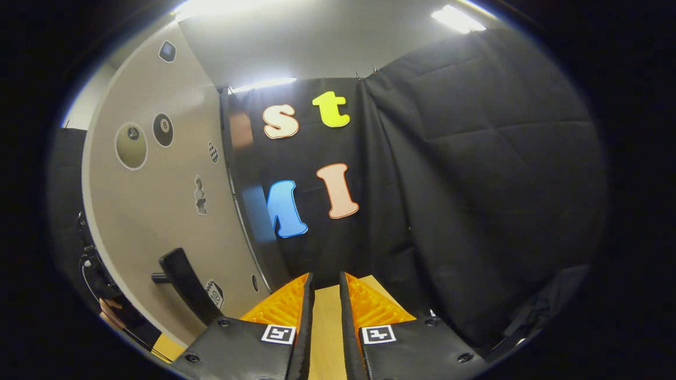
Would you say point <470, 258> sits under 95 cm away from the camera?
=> yes
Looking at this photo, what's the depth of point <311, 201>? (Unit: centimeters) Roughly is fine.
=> Close to 91 cm.
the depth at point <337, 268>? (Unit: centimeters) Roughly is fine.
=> It's 93 cm away.
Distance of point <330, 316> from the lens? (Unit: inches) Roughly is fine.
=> About 24 in from the camera.
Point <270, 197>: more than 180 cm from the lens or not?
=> no
